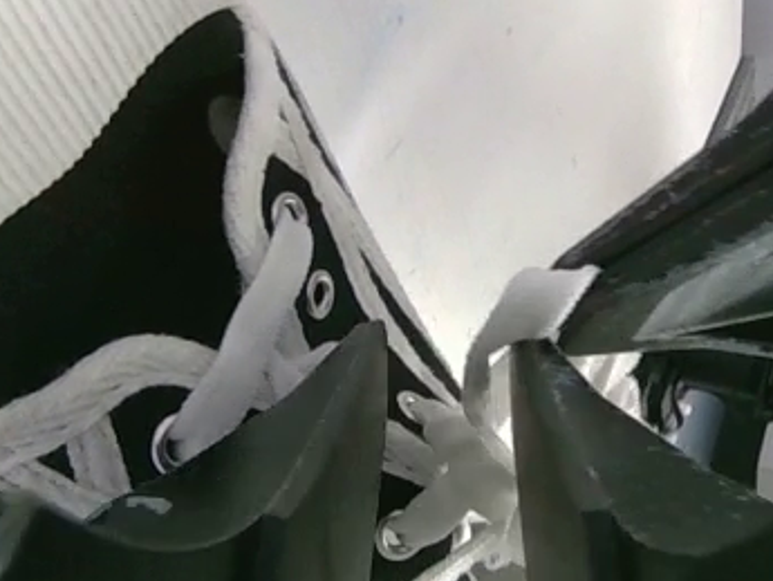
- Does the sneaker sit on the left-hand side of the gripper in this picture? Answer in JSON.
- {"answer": true}
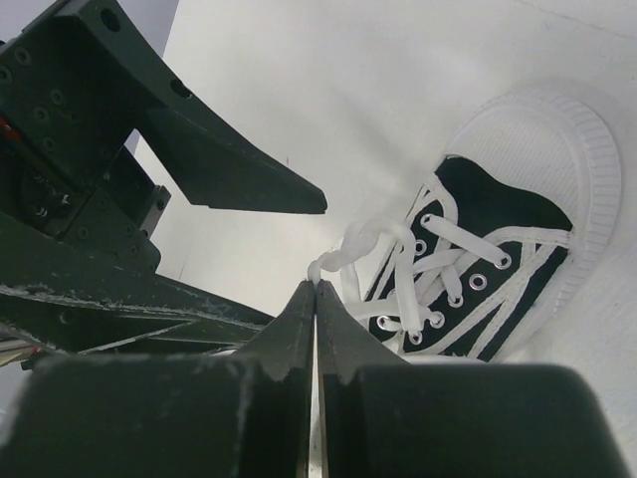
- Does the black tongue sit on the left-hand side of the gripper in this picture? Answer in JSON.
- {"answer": false}
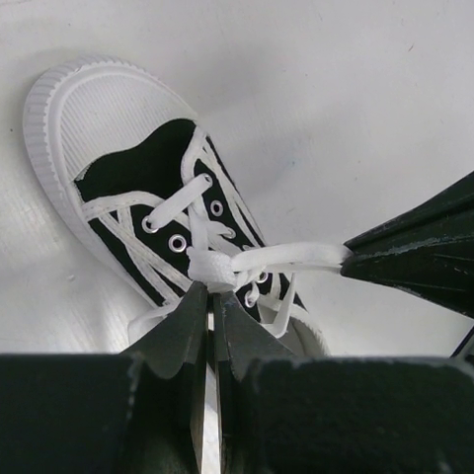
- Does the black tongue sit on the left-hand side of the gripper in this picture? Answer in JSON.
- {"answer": true}
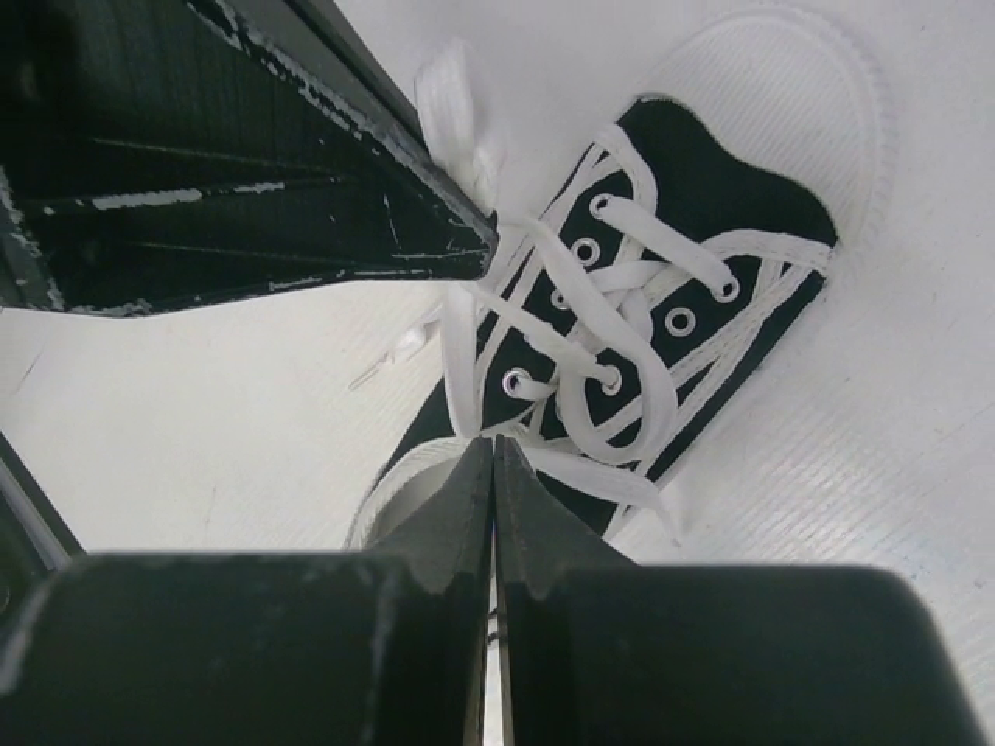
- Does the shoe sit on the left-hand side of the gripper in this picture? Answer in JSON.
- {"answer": false}
